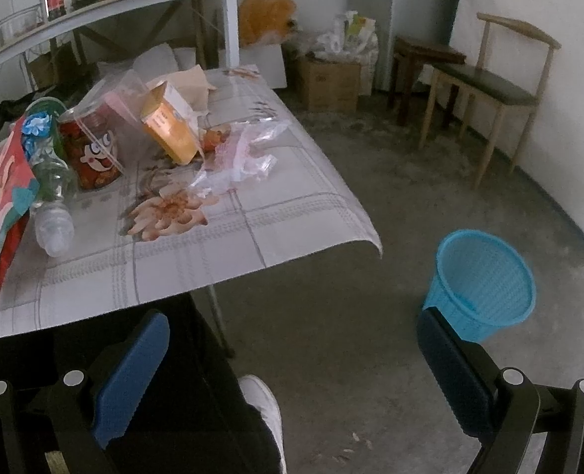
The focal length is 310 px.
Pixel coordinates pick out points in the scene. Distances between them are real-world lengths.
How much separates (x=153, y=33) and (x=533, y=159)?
6.905 ft

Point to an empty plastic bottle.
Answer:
[50,186]

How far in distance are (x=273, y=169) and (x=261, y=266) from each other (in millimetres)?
134

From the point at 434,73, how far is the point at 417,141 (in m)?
0.367

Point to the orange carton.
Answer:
[170,129]

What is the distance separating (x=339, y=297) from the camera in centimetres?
77.0

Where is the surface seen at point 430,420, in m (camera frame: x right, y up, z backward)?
(0.302, -0.404, -0.535)

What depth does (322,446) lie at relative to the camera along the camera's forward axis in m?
0.513

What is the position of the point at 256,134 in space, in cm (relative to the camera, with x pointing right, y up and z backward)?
(-4.4, 12.9, -36.9)

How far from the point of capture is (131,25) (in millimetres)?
1270

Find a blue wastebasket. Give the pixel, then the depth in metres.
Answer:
[483,283], 0.659 metres

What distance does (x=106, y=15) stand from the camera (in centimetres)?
58.7

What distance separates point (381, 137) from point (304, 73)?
518 mm

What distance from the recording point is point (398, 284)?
0.794 metres

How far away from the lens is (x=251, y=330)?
2.311 feet

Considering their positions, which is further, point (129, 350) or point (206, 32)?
point (206, 32)

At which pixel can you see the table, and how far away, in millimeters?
(287, 221), 270 millimeters

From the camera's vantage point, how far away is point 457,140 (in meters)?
1.382

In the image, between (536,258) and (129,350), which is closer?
(129,350)

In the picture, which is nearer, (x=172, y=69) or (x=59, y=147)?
(x=59, y=147)

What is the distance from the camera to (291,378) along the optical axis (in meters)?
0.622

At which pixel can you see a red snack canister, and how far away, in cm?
[90, 151], 27.2 cm
